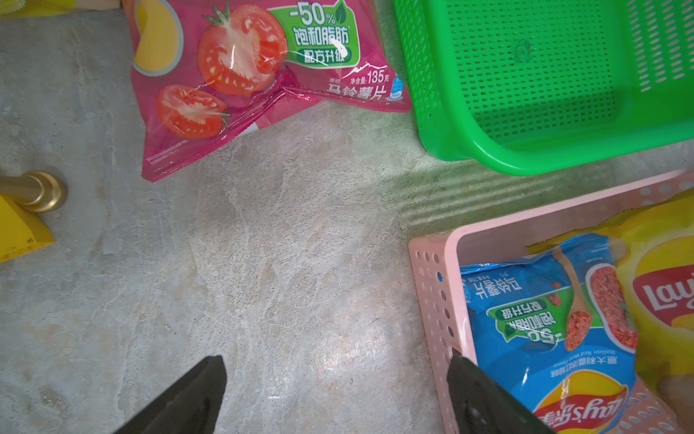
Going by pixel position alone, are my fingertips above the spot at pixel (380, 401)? yes
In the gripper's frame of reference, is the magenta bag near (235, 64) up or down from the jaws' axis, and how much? 10.3 cm up
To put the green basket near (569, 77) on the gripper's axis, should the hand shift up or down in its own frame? up
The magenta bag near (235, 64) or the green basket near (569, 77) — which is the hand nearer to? the magenta bag
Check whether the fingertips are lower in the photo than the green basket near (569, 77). yes
